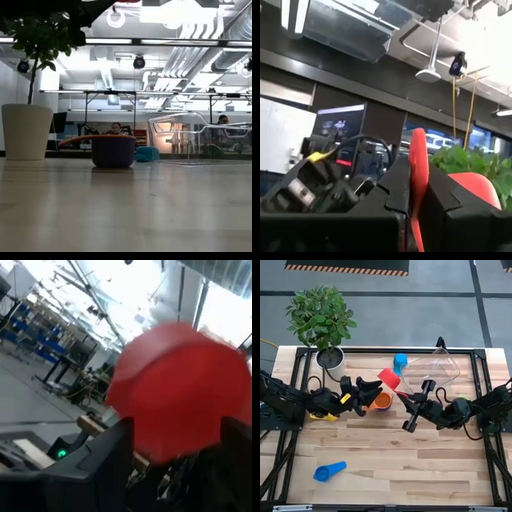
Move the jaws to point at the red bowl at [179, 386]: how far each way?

0 millimeters left and 15 millimeters up

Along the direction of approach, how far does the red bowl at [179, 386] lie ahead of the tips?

16 millimeters

